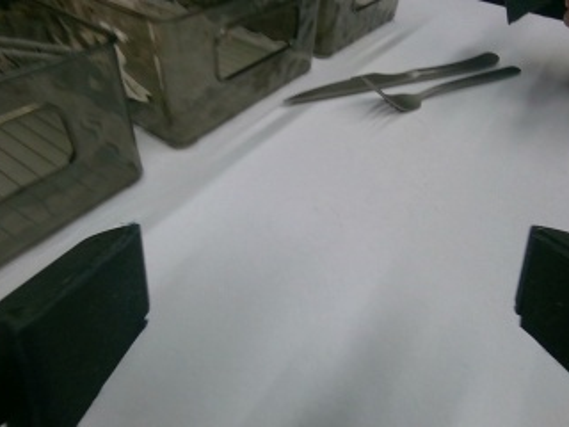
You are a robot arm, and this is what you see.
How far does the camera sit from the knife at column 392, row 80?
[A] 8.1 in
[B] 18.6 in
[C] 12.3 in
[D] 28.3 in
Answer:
[C] 12.3 in
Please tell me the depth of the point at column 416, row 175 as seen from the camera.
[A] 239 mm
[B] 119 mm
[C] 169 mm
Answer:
[A] 239 mm
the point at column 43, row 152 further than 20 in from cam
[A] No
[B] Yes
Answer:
[A] No
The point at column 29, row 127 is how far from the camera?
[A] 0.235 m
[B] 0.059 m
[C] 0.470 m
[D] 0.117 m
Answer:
[A] 0.235 m
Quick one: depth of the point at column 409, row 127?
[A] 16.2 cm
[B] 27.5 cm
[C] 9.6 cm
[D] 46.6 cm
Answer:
[B] 27.5 cm
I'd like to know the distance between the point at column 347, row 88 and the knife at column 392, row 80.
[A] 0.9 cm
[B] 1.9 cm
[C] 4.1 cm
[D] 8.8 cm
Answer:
[C] 4.1 cm
